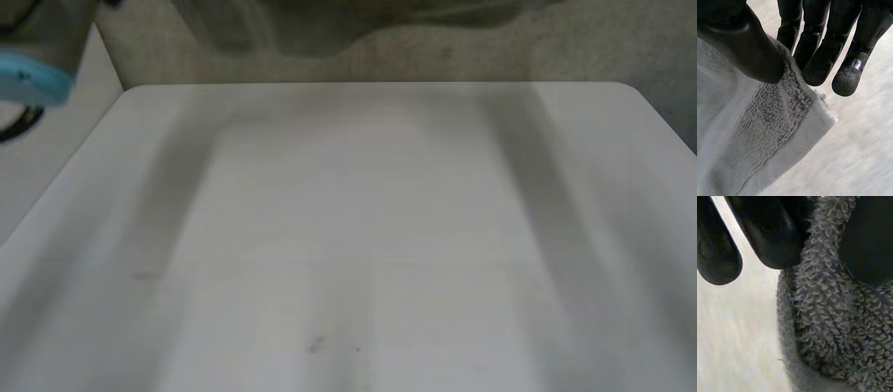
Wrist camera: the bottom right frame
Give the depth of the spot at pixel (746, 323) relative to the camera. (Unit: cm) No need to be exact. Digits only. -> 51
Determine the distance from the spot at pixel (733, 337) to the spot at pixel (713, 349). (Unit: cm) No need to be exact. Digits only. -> 3
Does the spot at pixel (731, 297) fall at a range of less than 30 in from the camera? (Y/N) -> Y
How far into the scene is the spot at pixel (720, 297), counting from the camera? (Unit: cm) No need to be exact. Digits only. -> 52
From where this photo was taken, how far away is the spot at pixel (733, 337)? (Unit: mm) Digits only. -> 505
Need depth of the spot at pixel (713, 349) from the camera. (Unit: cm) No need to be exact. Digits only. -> 50
